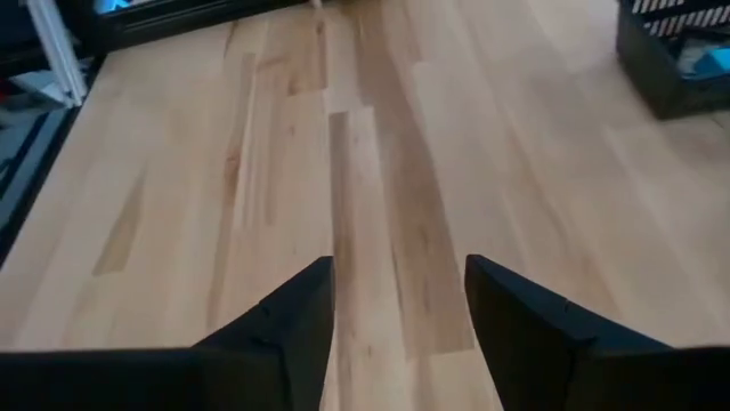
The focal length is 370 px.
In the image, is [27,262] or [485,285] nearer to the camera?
[485,285]

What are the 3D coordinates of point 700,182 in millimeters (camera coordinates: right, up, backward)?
(227, 16, -252)

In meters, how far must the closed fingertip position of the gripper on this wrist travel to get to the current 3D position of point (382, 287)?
0.152

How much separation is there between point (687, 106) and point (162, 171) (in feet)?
1.492

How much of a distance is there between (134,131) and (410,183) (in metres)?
0.323

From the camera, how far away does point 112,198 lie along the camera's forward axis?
1.174 feet

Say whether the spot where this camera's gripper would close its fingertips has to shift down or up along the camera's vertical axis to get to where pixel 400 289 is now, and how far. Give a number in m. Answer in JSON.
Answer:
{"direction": "down", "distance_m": 0.039}

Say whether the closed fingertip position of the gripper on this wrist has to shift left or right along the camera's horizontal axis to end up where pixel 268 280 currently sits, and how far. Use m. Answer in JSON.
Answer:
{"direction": "left", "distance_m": 0.088}

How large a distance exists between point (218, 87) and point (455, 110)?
27.2cm

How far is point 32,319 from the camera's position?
0.299 meters

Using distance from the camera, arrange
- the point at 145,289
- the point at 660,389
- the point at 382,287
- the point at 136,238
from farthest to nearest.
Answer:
1. the point at 136,238
2. the point at 145,289
3. the point at 382,287
4. the point at 660,389

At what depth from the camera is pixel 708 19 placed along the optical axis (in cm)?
31.3

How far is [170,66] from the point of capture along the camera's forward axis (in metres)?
0.465

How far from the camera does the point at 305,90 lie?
388 mm

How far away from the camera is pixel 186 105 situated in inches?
16.33

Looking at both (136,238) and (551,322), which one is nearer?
(551,322)

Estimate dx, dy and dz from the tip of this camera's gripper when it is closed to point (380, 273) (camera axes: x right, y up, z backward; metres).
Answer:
(-0.005, -0.030, -0.153)

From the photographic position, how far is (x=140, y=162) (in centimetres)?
37.8

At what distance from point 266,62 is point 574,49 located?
1.069ft

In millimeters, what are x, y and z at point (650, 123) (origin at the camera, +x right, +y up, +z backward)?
(217, 63, -284)

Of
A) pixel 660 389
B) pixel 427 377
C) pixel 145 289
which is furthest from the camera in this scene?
pixel 145 289

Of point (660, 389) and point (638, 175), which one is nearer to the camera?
point (660, 389)

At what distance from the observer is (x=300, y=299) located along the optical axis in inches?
2.94

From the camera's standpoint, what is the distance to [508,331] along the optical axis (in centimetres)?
7.9

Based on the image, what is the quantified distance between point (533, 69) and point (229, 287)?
0.325m

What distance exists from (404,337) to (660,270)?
16.5cm

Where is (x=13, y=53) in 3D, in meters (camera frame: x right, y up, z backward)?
(-0.524, 0.221, -0.533)
